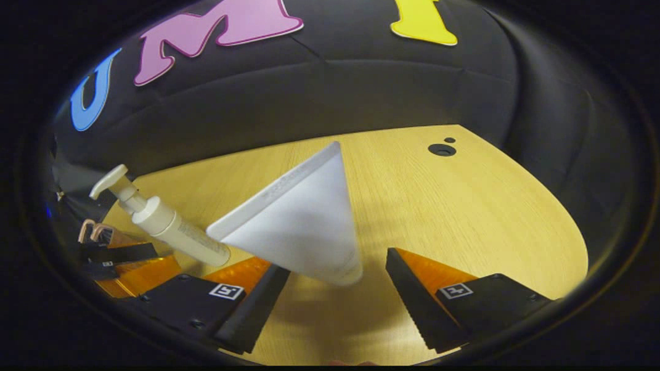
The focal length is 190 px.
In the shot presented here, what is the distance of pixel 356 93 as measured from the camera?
36.1 centimetres

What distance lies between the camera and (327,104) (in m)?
0.379

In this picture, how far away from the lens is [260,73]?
0.285 meters

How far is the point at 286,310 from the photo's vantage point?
0.142m

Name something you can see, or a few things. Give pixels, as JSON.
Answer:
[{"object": "tube", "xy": [303, 220]}, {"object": "pump bottle", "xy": [167, 224]}]

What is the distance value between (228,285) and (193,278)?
0.082ft

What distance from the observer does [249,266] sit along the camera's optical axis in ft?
0.358

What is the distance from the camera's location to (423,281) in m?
0.084

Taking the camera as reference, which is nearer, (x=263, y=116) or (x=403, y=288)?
(x=403, y=288)

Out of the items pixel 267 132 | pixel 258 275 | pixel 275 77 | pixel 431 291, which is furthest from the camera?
pixel 267 132

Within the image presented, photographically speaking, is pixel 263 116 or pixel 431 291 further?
pixel 263 116

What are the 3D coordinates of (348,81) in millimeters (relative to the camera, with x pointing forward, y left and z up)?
(330, -37, 250)

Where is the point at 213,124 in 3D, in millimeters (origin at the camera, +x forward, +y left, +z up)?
(359, 284, 172)

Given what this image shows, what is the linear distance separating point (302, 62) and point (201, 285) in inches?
15.76

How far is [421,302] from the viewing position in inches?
2.71

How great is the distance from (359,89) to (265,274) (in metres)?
0.405

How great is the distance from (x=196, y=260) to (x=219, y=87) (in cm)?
38.1

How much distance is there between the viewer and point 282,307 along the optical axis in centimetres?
14.6
